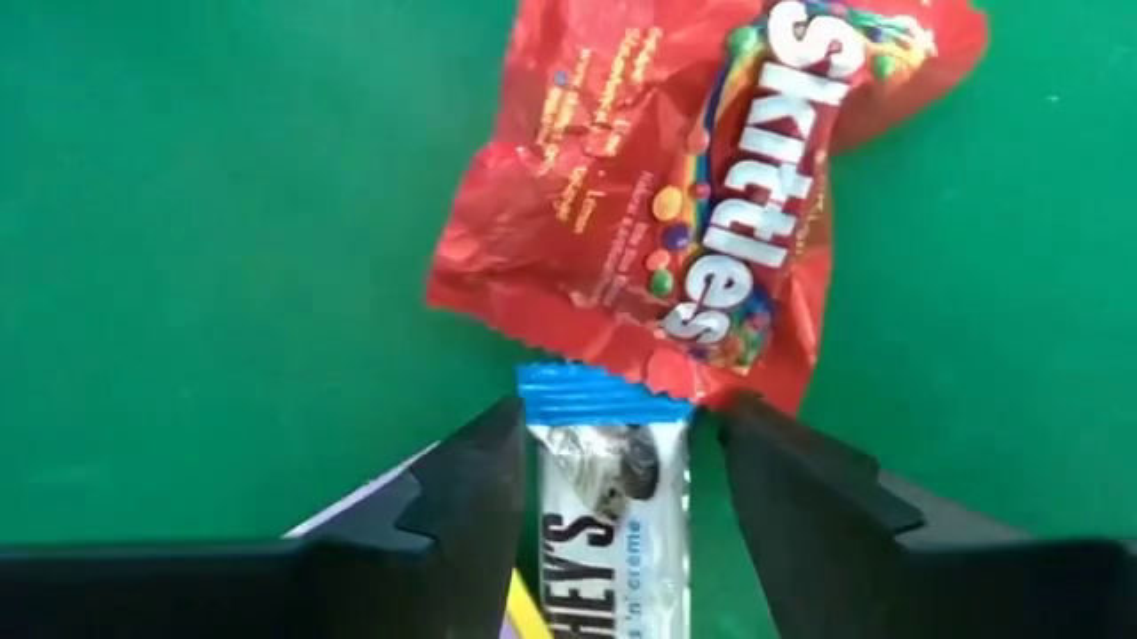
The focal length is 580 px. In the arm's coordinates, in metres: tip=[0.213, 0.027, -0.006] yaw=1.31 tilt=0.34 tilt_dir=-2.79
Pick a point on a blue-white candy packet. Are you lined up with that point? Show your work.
Blue-white candy packet: pixel (604, 517)
Going straight down, the gripper lands at: (632, 416)
Gap right in the picture ≈ -0.003 m
Gap up in the picture ≈ -0.014 m
Picture right, in the arm's axes = (cos(yaw), sin(yaw)) = (cos(1.31), sin(1.31)) = (0.258, 0.966)
Picture up, in the arm's axes = (-sin(yaw), cos(yaw)) = (-0.966, 0.258)
Move = gap right × picture right + gap up × picture up = -0.003 × (0.258, 0.966) + (-0.014) × (-0.966, 0.258) = (0.013, -0.007) m
Goal = tip + move = (0.213, 0.027) + (0.013, -0.007) = (0.226, 0.020) m
Length of the move = √(0.013² + (-0.007)²) = 0.015 m
Lined up (within 0.02 m)? 0.015 < 0.02, so yes
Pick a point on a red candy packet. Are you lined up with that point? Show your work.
Red candy packet: pixel (711, 197)
Going straight down, the gripper lands at: (632, 416)
Gap right in the picture ≈ 0.014 m
Gap up in the picture ≈ 0.040 m
Picture right, in the arm's axes = (cos(yaw), sin(yaw)) = (cos(1.31), sin(1.31)) = (0.258, 0.966)
Picture up, in the arm's axes = (-sin(yaw), cos(yaw)) = (-0.966, 0.258)
Move = gap right × picture right + gap up × picture up = 0.014 × (0.258, 0.966) + 0.040 × (-0.966, 0.258) = (-0.035, 0.024) m
Goal = tip + move = (0.213, 0.027) + (-0.035, 0.024) = (0.178, 0.051) m
Length of the move = √((-0.035)² + 0.024²) = 0.042 m
Lined up (within 0.02 m)? 0.042 ≥ 0.02, so no
